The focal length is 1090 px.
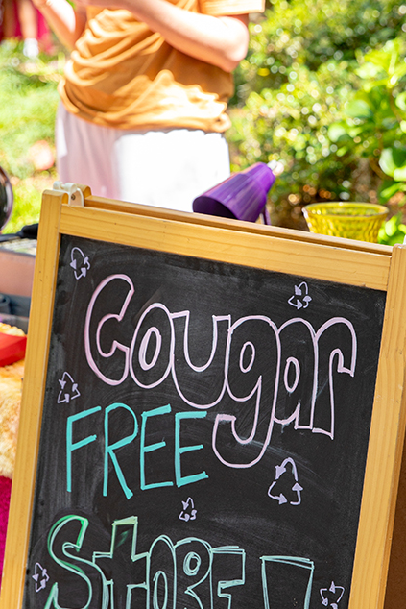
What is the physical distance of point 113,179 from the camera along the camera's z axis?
282 centimetres

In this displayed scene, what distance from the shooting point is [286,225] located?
5.03 metres

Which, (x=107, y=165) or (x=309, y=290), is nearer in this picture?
(x=309, y=290)

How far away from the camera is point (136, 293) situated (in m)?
1.64

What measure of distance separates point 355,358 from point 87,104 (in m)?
1.58

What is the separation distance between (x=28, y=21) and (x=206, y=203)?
726 cm

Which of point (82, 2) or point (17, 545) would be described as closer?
point (17, 545)

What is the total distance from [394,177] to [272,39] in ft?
8.58

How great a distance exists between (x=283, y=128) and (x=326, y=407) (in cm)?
350

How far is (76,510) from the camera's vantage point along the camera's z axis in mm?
1701

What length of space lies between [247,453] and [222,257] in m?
0.28

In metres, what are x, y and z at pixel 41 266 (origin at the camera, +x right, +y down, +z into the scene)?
(-0.26, -0.06, 1.74)

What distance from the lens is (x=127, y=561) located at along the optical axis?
1653mm

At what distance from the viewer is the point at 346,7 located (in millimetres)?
6129

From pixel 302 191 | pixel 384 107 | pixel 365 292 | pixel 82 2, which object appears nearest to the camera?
pixel 365 292

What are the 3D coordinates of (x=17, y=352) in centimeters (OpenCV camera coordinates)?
(-36, 9, 214)

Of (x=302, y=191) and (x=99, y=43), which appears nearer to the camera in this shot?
(x=99, y=43)

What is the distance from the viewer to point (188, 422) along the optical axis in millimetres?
1589

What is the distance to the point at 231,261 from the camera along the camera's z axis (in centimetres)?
154

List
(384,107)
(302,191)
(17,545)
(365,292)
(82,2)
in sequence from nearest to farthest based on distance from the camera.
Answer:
(365,292) < (17,545) < (82,2) < (384,107) < (302,191)

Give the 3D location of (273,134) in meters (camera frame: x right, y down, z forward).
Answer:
(0.32, -0.76, 4.89)

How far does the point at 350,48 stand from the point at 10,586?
468cm

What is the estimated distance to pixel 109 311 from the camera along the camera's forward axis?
1.67 meters
